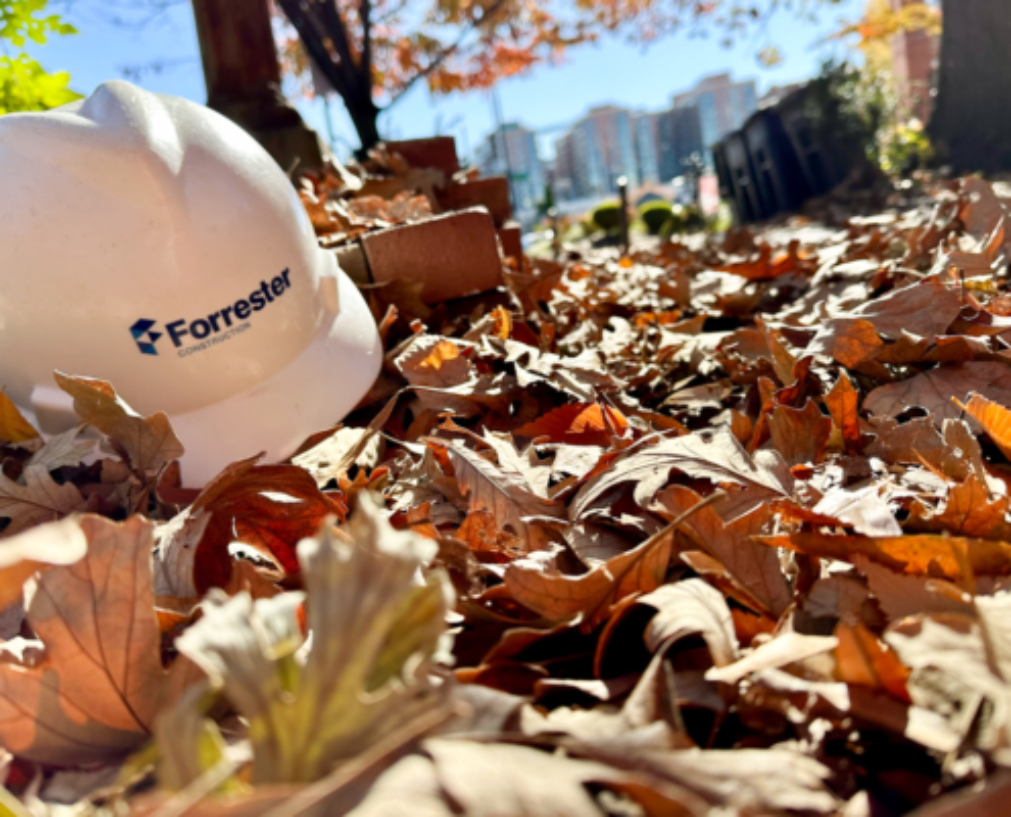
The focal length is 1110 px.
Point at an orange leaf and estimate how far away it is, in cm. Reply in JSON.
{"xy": [579, 425], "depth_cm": 65.6}
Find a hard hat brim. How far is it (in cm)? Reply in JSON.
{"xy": [286, 397], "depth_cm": 75.9}
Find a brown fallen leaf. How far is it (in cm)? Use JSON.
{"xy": [689, 462], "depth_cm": 55.8}
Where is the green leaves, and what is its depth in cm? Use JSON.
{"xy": [338, 656], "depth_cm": 37.7}
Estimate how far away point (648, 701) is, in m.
0.415
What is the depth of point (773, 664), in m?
0.425
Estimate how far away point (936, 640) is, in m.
0.402
